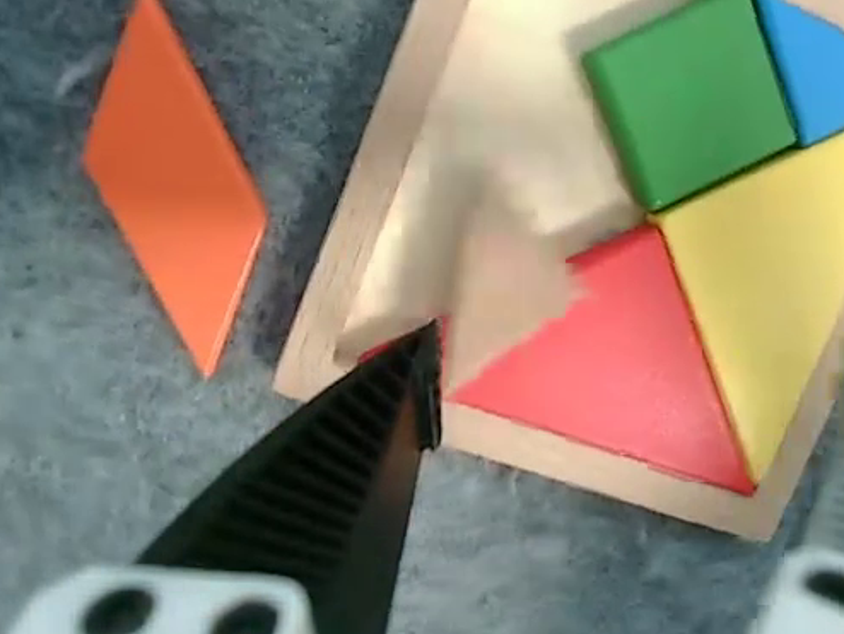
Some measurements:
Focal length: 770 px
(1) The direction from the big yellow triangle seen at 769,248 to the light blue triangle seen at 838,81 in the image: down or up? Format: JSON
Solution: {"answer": "up"}
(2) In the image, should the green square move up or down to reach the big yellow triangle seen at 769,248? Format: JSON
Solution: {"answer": "down"}
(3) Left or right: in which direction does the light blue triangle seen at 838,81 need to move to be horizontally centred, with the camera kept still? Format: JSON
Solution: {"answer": "left"}
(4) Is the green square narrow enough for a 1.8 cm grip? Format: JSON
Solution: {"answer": false}
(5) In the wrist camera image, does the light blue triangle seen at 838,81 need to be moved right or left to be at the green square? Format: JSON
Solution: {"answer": "left"}
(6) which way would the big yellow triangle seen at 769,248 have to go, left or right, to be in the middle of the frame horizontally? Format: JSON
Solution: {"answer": "left"}
